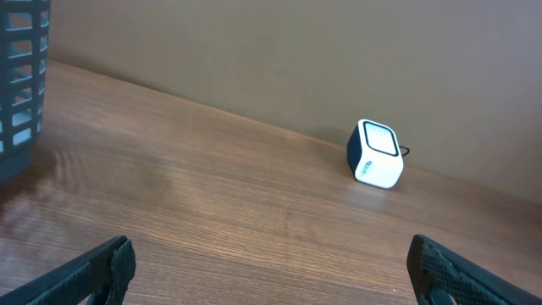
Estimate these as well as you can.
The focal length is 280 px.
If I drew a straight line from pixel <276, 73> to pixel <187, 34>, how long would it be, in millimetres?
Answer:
About 194 mm.
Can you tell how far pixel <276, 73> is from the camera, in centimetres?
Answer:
About 58.3 cm.
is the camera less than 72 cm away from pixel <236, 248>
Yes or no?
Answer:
Yes.
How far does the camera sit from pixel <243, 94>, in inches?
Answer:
About 23.9 in.
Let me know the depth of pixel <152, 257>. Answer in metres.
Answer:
About 0.266 m.
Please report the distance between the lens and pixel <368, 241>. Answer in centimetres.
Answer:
About 38.9 cm.
